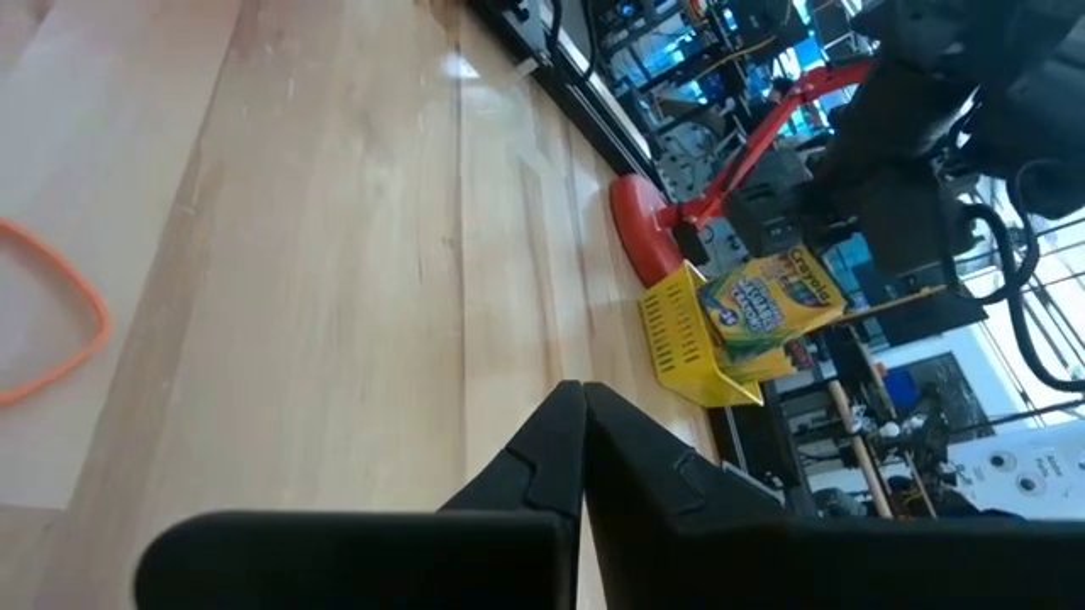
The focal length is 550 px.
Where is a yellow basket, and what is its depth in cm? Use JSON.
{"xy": [690, 375], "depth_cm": 47.1}
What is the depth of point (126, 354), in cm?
14.7
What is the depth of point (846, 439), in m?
2.689
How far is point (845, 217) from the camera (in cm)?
38.3
